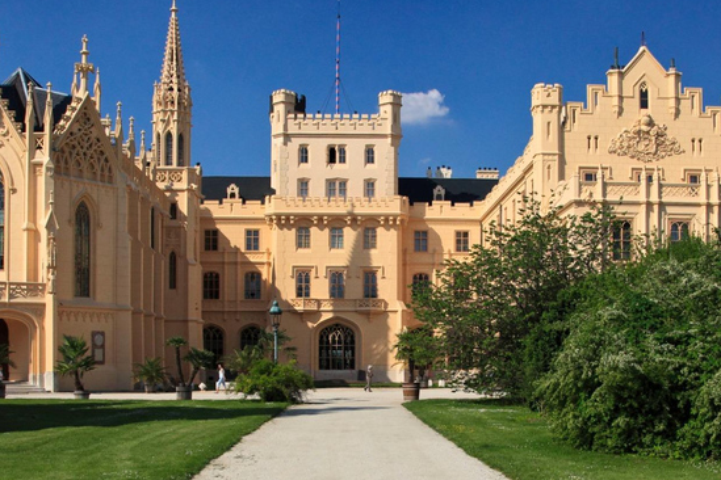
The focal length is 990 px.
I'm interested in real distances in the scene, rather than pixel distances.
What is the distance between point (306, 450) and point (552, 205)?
113ft

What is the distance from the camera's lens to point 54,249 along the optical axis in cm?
4470

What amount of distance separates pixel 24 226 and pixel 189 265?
17.0 m

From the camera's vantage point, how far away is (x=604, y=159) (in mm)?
55041

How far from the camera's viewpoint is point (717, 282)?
19496mm

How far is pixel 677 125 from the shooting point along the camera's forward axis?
5577 cm

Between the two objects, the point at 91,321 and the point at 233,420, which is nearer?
the point at 233,420

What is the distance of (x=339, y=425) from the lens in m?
24.7

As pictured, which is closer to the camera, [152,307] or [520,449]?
[520,449]

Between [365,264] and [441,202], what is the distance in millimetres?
7207

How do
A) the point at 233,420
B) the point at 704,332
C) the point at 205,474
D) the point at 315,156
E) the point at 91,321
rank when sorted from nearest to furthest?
1. the point at 205,474
2. the point at 704,332
3. the point at 233,420
4. the point at 91,321
5. the point at 315,156

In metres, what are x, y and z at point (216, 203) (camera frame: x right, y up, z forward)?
(-9.83, 2.46, 67.18)

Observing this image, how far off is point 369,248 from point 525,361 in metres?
36.3

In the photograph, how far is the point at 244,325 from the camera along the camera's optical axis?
66.1m

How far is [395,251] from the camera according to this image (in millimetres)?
65316

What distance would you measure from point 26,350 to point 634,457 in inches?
1370

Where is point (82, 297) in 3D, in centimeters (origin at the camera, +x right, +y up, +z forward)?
(-1338, -275, 4723)

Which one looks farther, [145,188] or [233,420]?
[145,188]

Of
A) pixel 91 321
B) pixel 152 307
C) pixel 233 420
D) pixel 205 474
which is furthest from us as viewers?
pixel 152 307

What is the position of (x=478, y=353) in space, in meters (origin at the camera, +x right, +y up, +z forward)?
(3.91, -3.77, 33.06)

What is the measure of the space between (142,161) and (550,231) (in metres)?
30.8

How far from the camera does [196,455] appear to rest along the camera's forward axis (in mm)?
17076

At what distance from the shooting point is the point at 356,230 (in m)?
65.6
